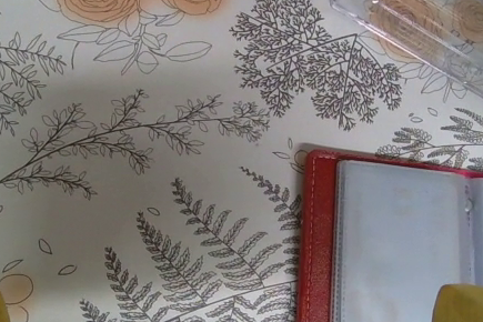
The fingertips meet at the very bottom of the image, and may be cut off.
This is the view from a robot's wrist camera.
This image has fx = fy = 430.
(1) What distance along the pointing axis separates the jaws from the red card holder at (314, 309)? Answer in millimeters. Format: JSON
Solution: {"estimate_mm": 59}
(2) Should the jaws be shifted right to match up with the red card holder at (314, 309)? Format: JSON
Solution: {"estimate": true}
